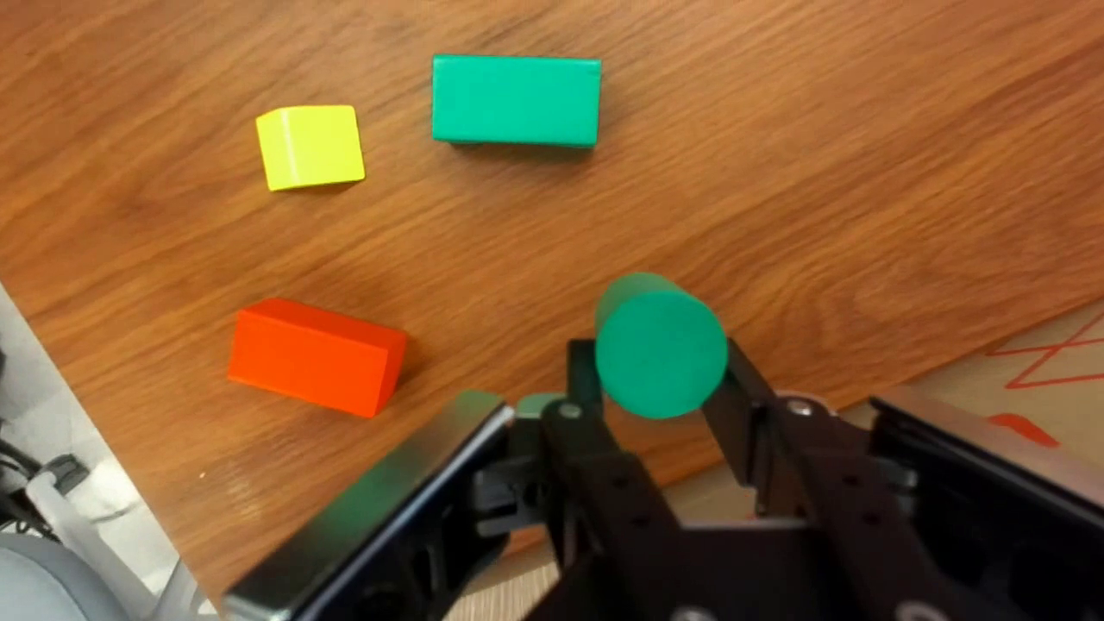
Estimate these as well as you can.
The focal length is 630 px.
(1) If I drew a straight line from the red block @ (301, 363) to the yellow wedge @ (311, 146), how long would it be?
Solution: 3.3 in
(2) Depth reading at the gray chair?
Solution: 27.9 in
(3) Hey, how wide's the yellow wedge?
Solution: 1.6 in
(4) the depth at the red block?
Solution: 9.5 in
